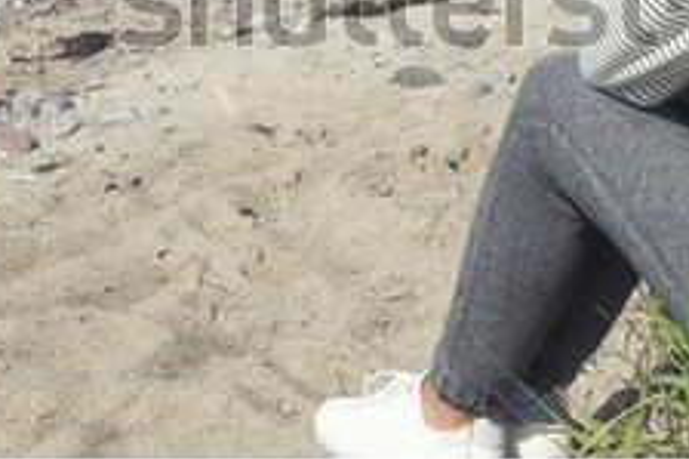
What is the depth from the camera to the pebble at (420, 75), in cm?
509.2
